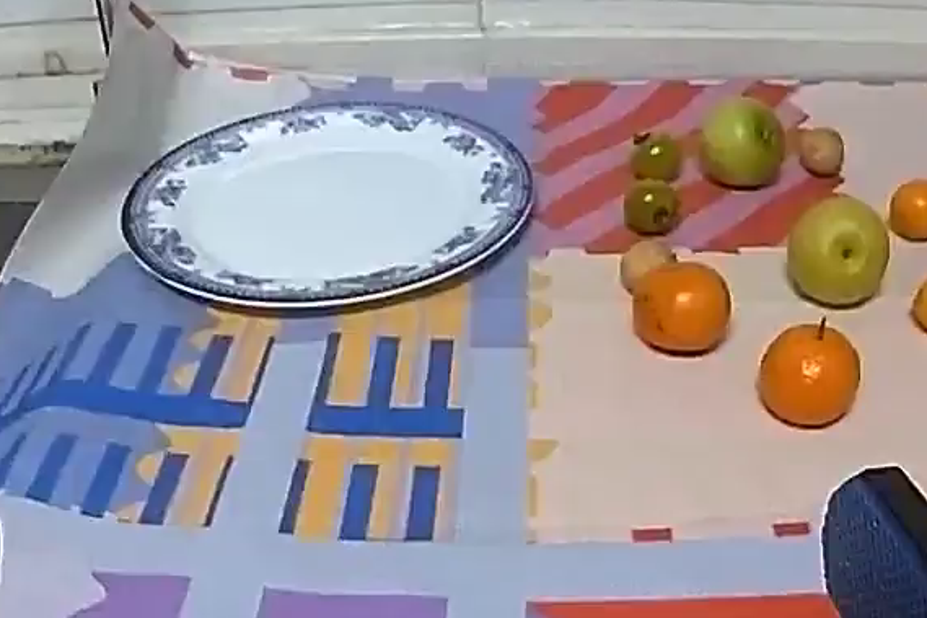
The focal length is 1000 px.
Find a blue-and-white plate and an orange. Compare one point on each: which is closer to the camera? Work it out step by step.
Blue-and-white plate: pixel (300, 204), depth: about 54.5 cm
Orange: pixel (807, 374), depth: about 35.7 cm
Compare the depths: 35.7 < 54.5
Closer to the camera: orange
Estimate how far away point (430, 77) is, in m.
0.663
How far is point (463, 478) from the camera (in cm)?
36.0
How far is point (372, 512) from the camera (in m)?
0.346
